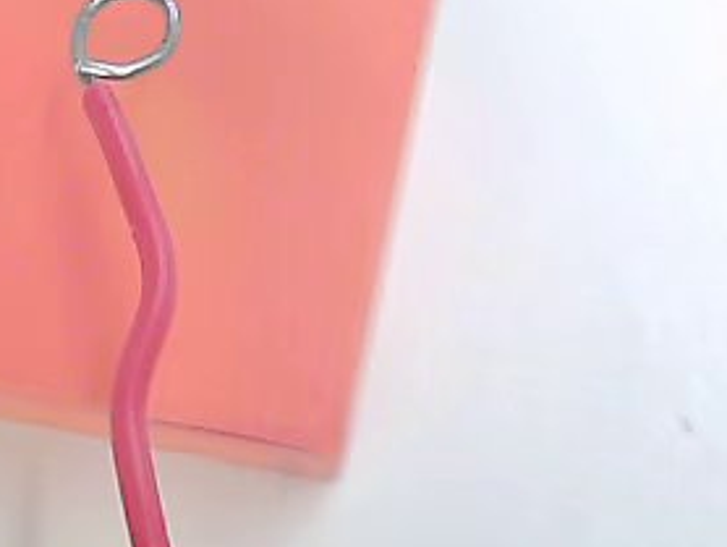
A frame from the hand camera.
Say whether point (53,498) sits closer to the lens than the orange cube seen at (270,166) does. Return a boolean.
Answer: False
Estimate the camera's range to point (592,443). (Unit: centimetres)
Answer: 19.6 cm.
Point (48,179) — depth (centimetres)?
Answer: 15.2 cm.
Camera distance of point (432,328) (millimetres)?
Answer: 197 mm.
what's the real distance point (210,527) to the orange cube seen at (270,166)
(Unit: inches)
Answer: 2.1 in.
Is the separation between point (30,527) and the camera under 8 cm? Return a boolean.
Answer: False
